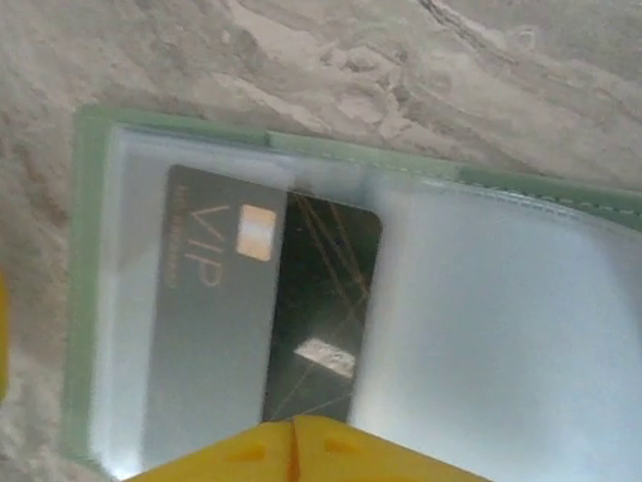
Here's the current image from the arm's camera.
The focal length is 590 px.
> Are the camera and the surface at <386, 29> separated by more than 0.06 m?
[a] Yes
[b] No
a
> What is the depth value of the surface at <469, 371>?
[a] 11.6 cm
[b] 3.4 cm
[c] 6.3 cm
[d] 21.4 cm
a
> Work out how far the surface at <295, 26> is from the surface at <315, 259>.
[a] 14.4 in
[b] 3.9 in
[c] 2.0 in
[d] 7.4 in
c
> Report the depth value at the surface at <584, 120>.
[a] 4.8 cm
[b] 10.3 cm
b
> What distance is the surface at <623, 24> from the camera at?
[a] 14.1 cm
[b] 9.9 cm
b
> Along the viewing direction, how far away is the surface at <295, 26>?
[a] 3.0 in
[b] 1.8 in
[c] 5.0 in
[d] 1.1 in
c
